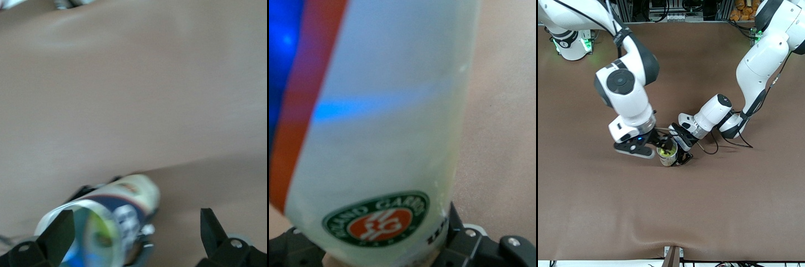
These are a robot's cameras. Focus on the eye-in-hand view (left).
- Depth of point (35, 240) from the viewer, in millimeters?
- 121 millimeters
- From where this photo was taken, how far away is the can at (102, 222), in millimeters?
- 177 millimeters
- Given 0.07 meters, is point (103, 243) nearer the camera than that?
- no
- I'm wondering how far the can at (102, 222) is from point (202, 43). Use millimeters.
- 325 millimeters
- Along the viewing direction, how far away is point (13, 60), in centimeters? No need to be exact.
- 44 centimeters
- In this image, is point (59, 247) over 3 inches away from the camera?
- yes
